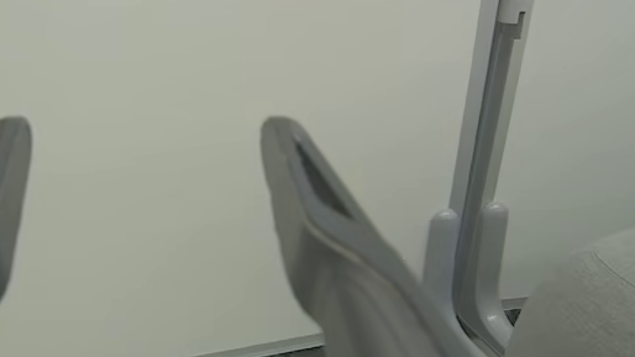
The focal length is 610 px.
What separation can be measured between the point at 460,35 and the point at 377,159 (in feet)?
0.60

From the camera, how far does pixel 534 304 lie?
0.67 metres

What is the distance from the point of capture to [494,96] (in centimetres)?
85.7

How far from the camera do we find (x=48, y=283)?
0.66m

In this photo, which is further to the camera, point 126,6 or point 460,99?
point 460,99

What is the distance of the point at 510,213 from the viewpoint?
0.95m

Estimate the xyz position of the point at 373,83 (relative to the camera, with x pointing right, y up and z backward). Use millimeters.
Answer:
(66, 116, -756)

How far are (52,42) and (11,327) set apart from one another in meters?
0.34

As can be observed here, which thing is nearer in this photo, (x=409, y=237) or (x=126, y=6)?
(x=126, y=6)

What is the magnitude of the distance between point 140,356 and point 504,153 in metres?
0.55

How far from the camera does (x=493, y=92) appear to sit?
2.800 feet

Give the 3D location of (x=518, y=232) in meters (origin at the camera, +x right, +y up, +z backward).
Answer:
(0.278, -0.072, -0.978)

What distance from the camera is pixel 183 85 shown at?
643 millimetres

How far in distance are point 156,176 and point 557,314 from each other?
0.41 metres

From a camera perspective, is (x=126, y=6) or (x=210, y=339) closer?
(x=126, y=6)

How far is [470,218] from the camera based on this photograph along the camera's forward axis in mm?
929

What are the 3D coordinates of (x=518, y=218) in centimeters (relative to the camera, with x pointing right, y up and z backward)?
(27.6, -5.1, -96.5)

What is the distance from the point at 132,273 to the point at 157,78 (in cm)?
24.0

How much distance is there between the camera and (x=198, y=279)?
2.476 ft

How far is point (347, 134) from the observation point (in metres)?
0.77

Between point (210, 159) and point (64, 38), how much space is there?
0.22 metres
